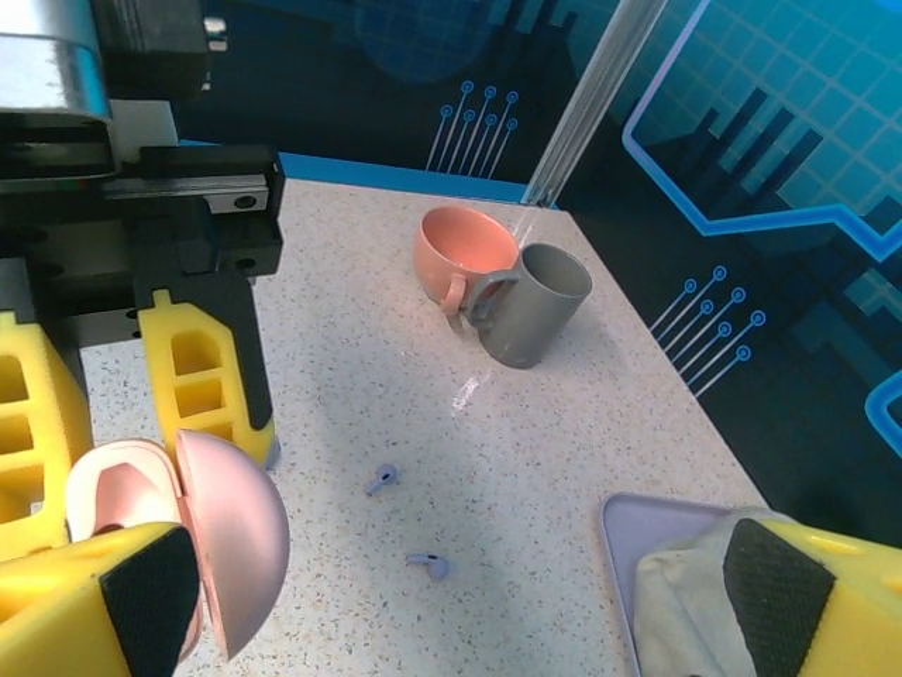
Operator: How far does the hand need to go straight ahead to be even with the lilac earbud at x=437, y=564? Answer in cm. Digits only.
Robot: 23.2
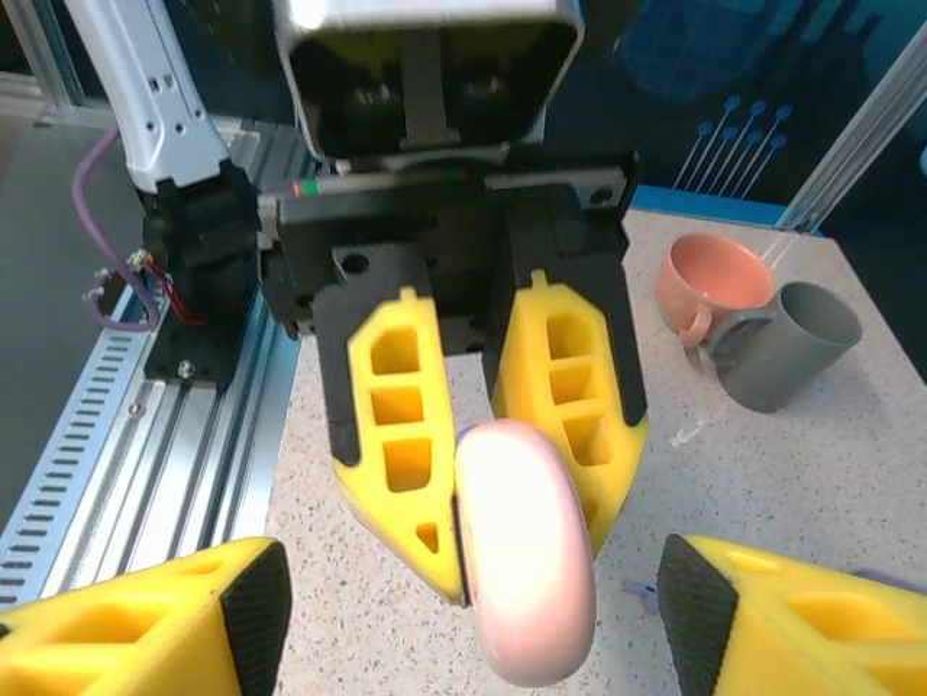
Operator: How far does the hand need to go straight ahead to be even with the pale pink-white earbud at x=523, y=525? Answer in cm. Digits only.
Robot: 0.6
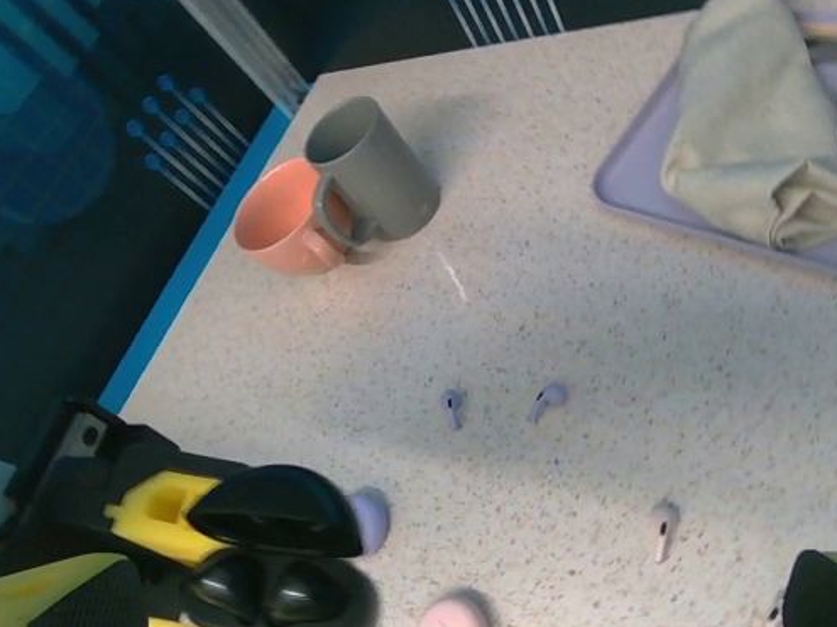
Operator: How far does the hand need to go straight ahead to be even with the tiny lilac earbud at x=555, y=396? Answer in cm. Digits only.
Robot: 33.5
